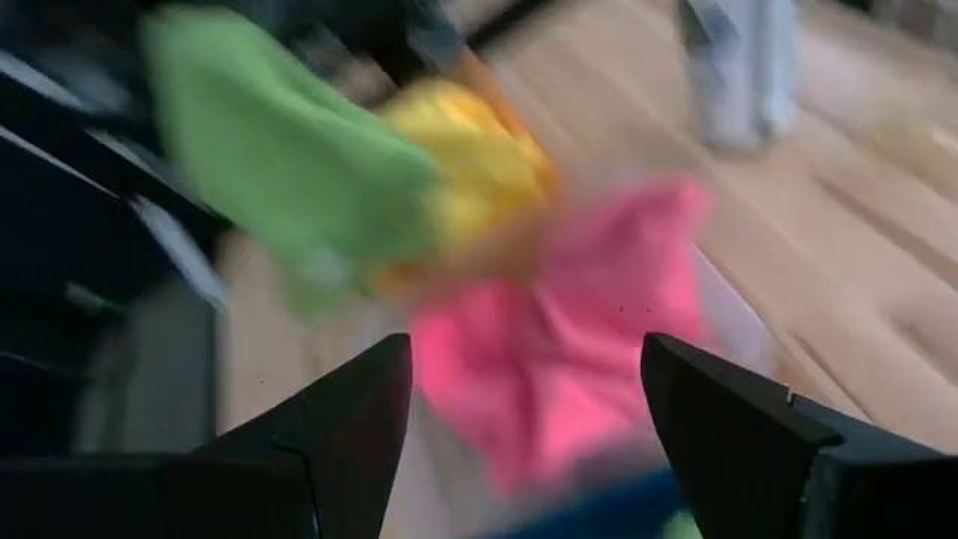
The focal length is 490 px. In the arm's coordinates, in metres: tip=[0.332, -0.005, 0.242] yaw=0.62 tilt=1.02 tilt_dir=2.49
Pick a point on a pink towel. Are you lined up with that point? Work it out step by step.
Pink towel: pixel (527, 351)
Going straight down, the gripper lands at: (683, 507)
Offset right in the image ≈ -0.078 m
Offset up in the image ≈ 0.100 m
Image right, in the arm's axes = (cos(yaw), sin(yaw)) = (cos(0.62), sin(0.62)) = (0.814, 0.581)
Image up, in the arm's axes = (-sin(yaw), cos(yaw)) = (-0.581, 0.814)
Move = offset right × image right + offset up × image up = -0.078 × (0.814, 0.581) + 0.100 × (-0.581, 0.814) = (-0.122, 0.036) m
New position = tip + move = (0.332, -0.005) + (-0.122, 0.036) = (0.210, 0.031) m
Distance to move = √((-0.122)² + 0.036²) = 0.127 m
Lined up (within 0.02 m)? 0.127 ≥ 0.02, so no
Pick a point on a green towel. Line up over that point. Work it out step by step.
Green towel: pixel (291, 159)
Going straight down, the gripper lands at: (683, 507)
Offset right in the image ≈ -0.130 m
Offset up in the image ≈ 0.138 m
Image right, in the arm's axes = (cos(yaw), sin(yaw)) = (cos(0.62), sin(0.62)) = (0.814, 0.581)
Image up, in the arm's axes = (-sin(yaw), cos(yaw)) = (-0.581, 0.814)
Move = offset right × image right + offset up × image up = -0.130 × (0.814, 0.581) + 0.138 × (-0.581, 0.814) = (-0.186, 0.037) m
New position = tip + move = (0.332, -0.005) + (-0.186, 0.037) = (0.146, 0.032) m
Distance to move = √((-0.186)² + 0.037²) = 0.190 m
Lined up to begin with (within 0.02 m)? 0.190 ≥ 0.02, so no
